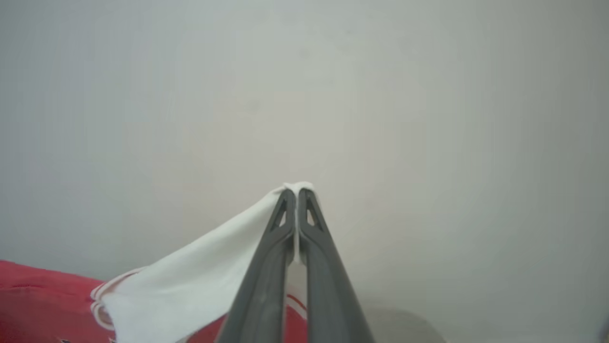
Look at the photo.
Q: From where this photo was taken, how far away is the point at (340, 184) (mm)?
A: About 565mm
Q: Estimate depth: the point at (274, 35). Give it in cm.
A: About 53.2cm
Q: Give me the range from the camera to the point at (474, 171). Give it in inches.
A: About 18.5in
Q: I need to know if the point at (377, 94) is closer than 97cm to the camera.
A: Yes
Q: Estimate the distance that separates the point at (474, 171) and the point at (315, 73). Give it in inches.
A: About 15.9in
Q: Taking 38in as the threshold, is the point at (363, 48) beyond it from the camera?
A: No
